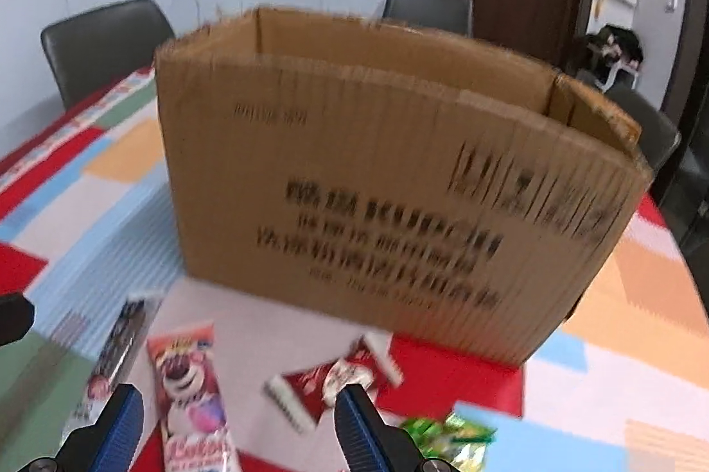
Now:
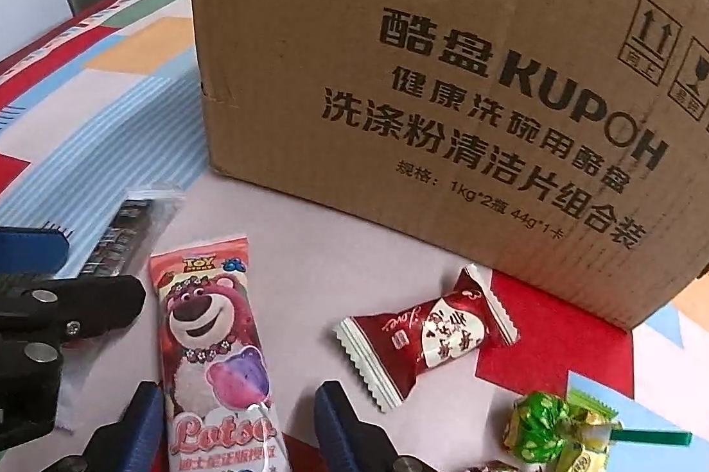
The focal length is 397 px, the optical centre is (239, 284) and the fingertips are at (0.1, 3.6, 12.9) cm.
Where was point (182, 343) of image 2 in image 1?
[171, 395]
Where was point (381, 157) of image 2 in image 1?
[297, 267]
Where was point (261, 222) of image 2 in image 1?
[222, 310]
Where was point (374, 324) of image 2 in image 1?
[293, 378]
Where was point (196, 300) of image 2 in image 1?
[180, 367]
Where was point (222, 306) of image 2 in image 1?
[196, 370]
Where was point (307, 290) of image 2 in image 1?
[254, 357]
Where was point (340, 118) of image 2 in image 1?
[268, 244]
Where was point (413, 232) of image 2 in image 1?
[330, 312]
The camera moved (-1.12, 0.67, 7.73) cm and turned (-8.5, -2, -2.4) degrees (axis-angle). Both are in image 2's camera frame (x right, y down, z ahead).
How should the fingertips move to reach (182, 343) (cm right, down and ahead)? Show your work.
Same point in image 1: (171, 395)
Lens distortion: too large to triangulate
Depth ≈ 12.8 cm
Right of the camera = (x − centre x) × depth / focal length = (182 − 239) × 12.8 / 397 = -1.8 cm
Down from the camera = (y − centre y) × depth / focal length = (343 − 284) × 12.8 / 397 = 1.9 cm
Offset = (right, down, depth) − fingertips = (-1.8, 1.9, 12.8) − (0.1, 3.6, 12.9) = (-1.9, -1.7, -0.1) cm
Between the fingers? maybe
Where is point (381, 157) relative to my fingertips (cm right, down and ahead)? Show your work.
Same point in image 1: (297, 267)
Lens distortion: too large to triangulate
Depth ≈ 13.3 cm
Right of the camera ≈ 5.2 cm
Down from the camera ≈ -4.7 cm
Offset = (right, down, depth) − fingertips = (5.2, -4.7, 13.3) − (0.1, 3.6, 12.9) = (5.1, -8.3, 0.4) cm
Between the fingers? no
